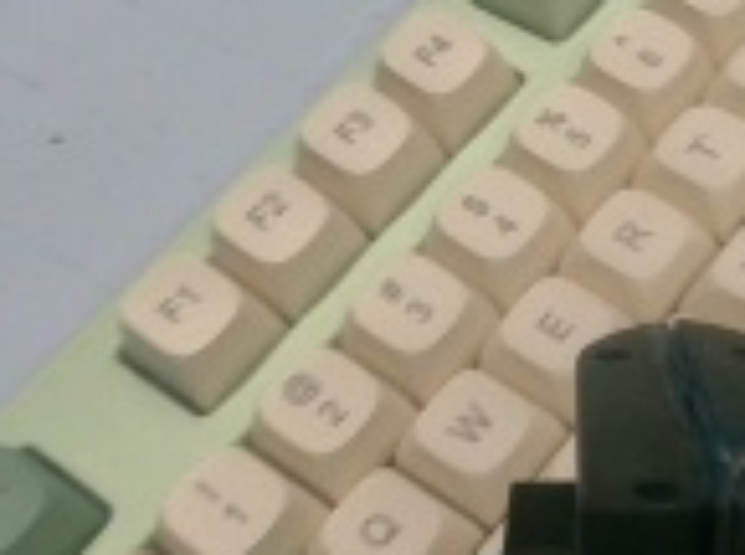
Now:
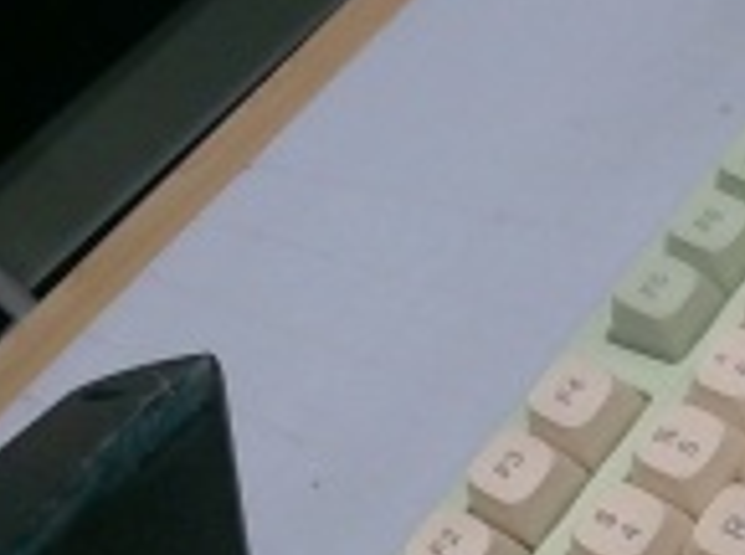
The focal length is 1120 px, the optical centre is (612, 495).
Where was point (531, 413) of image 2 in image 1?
[382, 69]
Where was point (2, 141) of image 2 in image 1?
out of view
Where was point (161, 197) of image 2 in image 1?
out of view
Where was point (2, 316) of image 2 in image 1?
out of view
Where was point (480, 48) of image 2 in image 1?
out of view
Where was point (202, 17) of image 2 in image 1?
out of view
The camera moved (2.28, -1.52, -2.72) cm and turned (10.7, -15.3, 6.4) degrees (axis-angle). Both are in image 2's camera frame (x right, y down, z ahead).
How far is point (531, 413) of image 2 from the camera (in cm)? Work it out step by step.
Match in image 1: (382, 69)
Lens distortion: small
Without the rotation = (382, 69) rotated by (-10.7, 15.3, -6.4) degrees = (657, 312)
Shift in x = 657 - 531 = 126 px
Pixels from centre = 657 - 612 = 45 px
Depth = (focal length * move right - pixels from centre * move ahead) / shift = (1120 * 2.28 - 45 * (-2.72)) / 126 = (2553.6 - (-122.4)) / 126 = 2676 / 126 = 21.2 cm
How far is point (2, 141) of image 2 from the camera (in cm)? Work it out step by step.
Match in image 1: out of view, so can't triangulate
Depth ≈ 149.1 cm
